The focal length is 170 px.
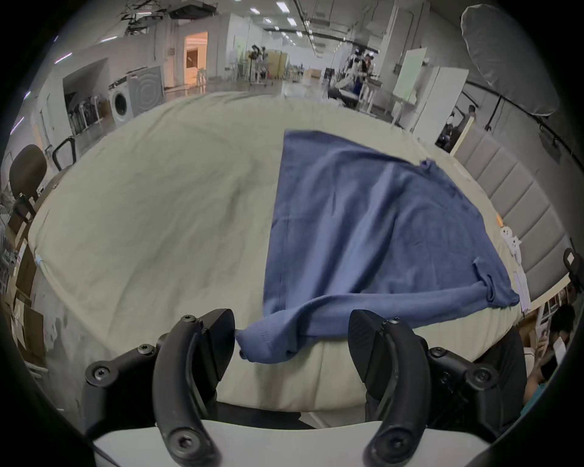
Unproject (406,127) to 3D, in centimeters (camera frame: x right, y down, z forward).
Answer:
(246.5, -231.4, 275.2)

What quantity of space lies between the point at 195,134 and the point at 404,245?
48.8 cm

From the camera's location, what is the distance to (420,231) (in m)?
0.244

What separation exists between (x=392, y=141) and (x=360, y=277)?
62.4 cm

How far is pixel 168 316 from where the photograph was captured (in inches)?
4.82

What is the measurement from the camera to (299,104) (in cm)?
62.0

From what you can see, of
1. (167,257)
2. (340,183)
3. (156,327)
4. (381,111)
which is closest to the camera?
(156,327)

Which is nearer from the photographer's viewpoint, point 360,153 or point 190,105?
point 360,153

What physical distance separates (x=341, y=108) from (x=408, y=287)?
36.17 inches

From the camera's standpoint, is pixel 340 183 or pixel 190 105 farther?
pixel 190 105

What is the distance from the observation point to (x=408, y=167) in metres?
0.385

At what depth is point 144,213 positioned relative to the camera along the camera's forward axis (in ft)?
0.613

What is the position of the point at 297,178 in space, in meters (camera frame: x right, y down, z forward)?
(0.008, -0.087, 0.261)

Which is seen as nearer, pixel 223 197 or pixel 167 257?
pixel 167 257

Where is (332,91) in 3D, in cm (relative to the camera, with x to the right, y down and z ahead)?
(88.8, -314.6, 288.4)

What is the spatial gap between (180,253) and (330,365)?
0.615 feet

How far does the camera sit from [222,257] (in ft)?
0.557

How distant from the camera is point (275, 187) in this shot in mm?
242

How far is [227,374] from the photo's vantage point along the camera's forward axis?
0.350 feet

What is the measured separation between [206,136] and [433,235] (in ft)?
1.684

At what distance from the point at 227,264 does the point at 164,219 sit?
0.115 metres

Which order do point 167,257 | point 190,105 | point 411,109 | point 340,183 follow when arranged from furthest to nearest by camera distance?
point 411,109 > point 190,105 > point 340,183 > point 167,257

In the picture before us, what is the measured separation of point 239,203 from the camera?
217 millimetres
